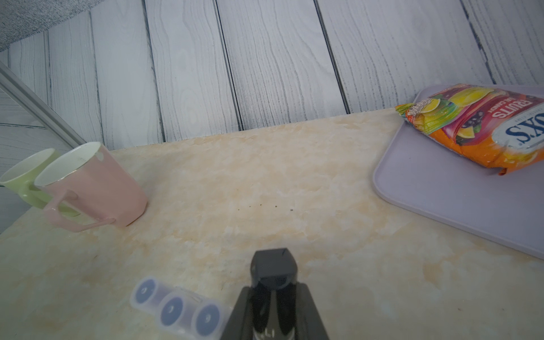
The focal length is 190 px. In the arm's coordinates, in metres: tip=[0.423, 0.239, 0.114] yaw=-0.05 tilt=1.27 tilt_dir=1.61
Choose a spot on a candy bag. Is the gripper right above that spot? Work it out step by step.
Candy bag: at (486, 123)
Where the gripper would land: (270, 290)
Error right in the picture ≈ 0.228 m
Error up in the picture ≈ 0.162 m
Picture right, in the arm's axes = (cos(yaw), sin(yaw)) = (cos(-0.05), sin(-0.05)) = (0.999, -0.050)
Picture up, in the arm's axes = (-sin(yaw), cos(yaw)) = (0.050, 0.999)
Move = error right × picture right + error up × picture up = 0.228 × (0.999, -0.050) + 0.162 × (0.050, 0.999) = (0.236, 0.150) m
New position = tip + move = (0.423, 0.239) + (0.236, 0.150) = (0.659, 0.389) m
Length of the move = √(0.236² + 0.150²) = 0.280 m
Lined up (within 0.02 m)? 0.280 ≥ 0.02, so no
